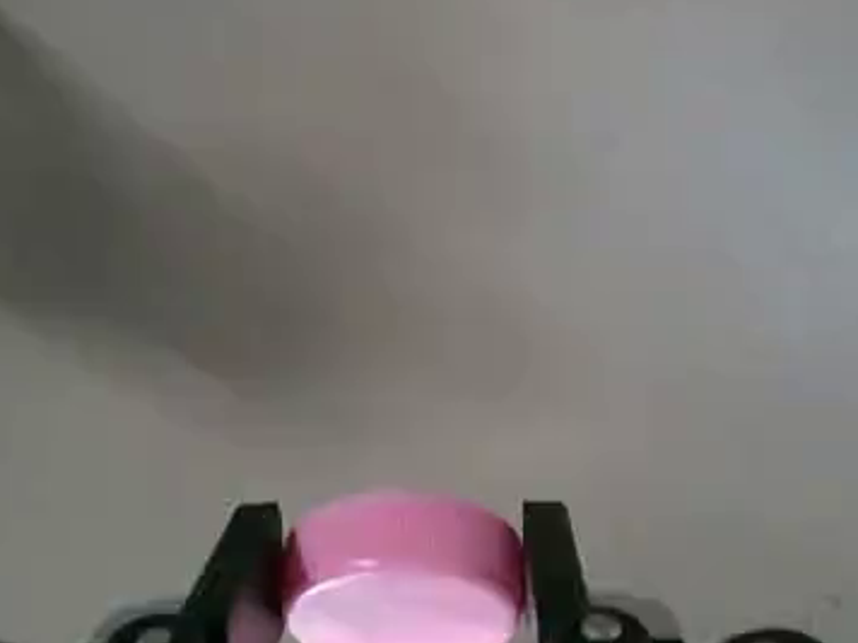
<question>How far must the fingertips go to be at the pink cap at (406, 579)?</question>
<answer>0.7 in</answer>
